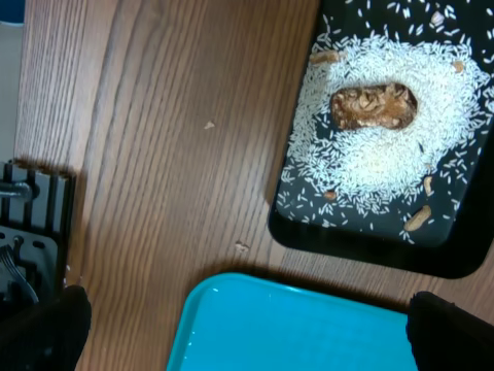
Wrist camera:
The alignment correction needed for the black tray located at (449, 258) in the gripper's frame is 7.2 inches right and 4.8 inches down.
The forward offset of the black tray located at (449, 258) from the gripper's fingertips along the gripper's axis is 6.9 inches.
